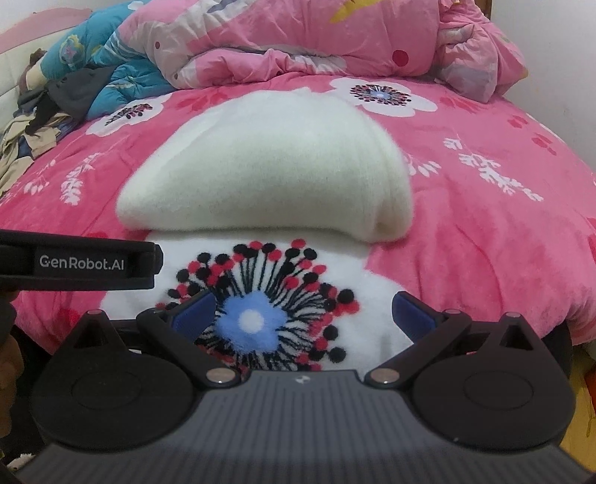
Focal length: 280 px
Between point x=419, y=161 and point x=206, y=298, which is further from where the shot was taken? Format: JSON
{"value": "point x=419, y=161"}

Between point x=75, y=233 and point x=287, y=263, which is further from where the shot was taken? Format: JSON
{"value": "point x=75, y=233"}

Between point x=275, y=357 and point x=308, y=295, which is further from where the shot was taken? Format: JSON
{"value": "point x=308, y=295"}

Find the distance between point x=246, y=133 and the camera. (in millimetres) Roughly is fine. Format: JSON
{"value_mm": 196}

